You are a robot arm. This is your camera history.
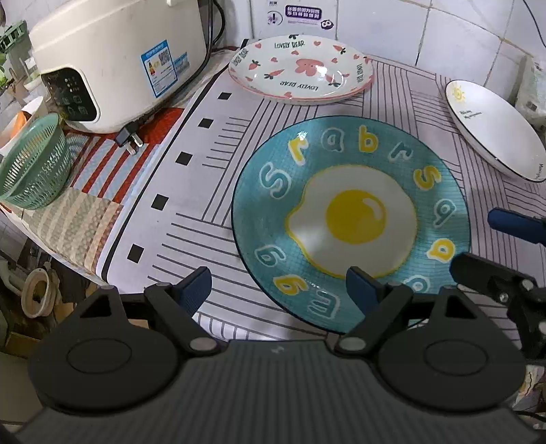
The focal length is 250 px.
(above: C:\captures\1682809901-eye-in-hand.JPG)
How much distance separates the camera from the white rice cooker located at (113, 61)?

19.8 cm

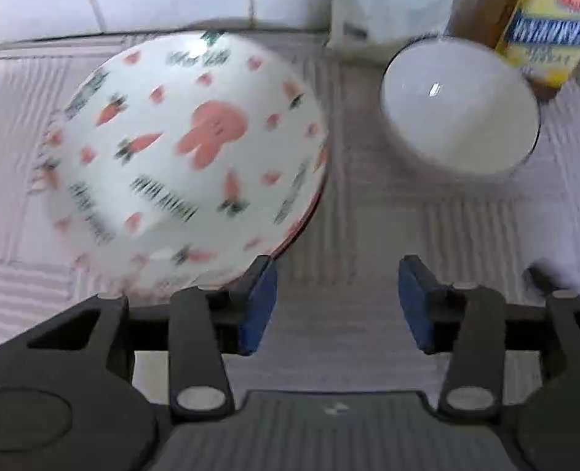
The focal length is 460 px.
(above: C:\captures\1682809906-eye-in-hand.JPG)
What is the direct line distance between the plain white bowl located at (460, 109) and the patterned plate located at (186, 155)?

20.8 cm

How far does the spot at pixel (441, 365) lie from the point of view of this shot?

28.1 cm

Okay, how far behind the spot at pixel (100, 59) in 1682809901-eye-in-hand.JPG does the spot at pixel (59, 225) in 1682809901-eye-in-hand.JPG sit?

4.6 cm

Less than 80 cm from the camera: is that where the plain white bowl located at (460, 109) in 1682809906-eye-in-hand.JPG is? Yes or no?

Yes

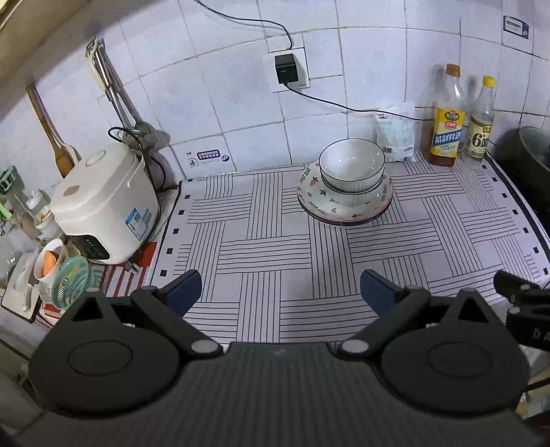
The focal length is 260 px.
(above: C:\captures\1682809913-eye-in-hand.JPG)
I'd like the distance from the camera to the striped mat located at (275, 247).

48.7 cm

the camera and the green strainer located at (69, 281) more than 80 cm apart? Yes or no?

No

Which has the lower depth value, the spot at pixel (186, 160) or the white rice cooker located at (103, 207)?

The white rice cooker located at (103, 207)

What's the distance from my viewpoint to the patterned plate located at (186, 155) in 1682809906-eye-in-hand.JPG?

31.1 cm

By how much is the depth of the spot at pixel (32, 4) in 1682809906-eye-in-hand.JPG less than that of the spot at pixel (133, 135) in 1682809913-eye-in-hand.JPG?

14.1 cm

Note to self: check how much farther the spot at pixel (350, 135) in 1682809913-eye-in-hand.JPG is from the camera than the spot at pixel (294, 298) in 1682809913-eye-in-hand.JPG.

18.3 cm

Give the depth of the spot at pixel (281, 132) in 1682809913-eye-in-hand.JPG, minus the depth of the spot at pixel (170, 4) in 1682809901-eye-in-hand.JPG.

38.7 cm

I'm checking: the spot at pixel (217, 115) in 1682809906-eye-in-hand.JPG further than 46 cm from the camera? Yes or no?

No

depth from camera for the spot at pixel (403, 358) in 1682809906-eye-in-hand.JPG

28.5 cm

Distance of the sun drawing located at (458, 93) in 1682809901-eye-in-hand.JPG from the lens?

27.9 cm

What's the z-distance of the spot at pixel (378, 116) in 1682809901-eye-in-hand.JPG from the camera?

27.7 cm

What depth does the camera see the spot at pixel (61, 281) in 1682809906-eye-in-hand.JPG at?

30.1 cm

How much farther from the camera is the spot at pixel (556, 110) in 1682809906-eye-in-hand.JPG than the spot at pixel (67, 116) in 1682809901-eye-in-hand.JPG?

10.5 cm

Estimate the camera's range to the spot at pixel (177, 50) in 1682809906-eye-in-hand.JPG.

32.2 cm

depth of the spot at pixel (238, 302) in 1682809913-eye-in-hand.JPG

42.1 cm

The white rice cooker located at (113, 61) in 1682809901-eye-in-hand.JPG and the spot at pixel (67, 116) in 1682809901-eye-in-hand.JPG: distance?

13.4 cm

